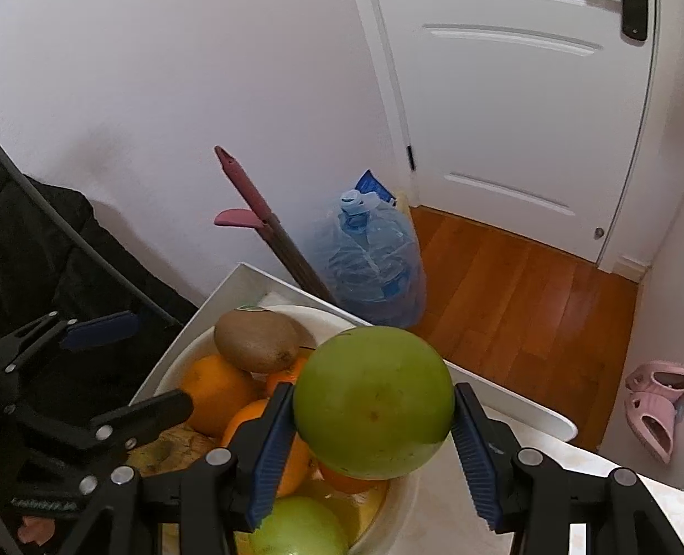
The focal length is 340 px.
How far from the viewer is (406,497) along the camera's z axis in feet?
0.458

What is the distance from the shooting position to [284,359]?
0.187m

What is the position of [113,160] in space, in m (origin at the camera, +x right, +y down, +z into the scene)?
(-0.429, -0.225, 0.502)

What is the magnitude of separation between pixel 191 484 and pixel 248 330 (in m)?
0.136

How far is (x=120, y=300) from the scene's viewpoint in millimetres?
444

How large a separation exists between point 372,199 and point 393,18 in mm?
577

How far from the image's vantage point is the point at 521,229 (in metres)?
1.125

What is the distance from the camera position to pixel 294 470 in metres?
0.153

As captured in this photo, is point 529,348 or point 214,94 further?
point 529,348

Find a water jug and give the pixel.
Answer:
(373, 265)

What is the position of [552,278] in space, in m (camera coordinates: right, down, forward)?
(0.716, -0.007, 1.005)

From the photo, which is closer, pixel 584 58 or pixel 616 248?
pixel 584 58

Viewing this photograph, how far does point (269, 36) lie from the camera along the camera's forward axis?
2.098 feet

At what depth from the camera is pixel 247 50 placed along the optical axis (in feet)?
2.030

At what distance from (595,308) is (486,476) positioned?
114.6 centimetres

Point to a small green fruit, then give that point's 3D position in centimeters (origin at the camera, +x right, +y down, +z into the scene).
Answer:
[300,540], at (-2.3, 12.3, 12.3)

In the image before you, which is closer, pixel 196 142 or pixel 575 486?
pixel 575 486

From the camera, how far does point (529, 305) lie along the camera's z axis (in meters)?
0.978

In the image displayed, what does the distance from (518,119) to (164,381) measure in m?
1.015
